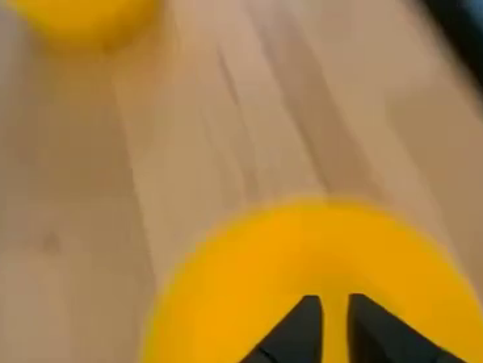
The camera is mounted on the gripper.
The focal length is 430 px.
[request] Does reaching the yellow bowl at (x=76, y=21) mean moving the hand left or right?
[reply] left
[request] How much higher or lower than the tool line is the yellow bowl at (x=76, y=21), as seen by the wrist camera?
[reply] 9.4 centimetres up
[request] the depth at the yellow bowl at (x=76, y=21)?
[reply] about 25.8 centimetres
